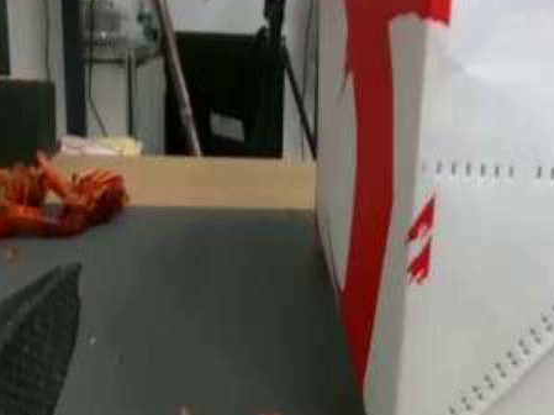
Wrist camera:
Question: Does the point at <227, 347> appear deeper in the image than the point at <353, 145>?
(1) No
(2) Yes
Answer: (2)

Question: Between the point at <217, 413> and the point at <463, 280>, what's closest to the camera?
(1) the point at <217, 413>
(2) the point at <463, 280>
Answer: (2)

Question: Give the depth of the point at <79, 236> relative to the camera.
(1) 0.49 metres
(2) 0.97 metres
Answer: (1)

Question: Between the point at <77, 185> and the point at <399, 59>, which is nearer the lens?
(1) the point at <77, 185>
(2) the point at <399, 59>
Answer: (2)

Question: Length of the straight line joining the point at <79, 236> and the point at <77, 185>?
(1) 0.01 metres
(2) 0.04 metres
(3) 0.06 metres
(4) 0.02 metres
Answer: (2)

